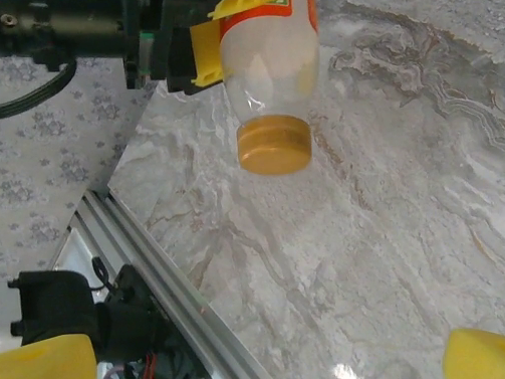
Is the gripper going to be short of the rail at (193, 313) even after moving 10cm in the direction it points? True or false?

true

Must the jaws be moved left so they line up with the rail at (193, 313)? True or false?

true

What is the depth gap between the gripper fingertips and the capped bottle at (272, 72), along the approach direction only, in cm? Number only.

14.8

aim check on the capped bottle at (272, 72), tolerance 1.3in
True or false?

false

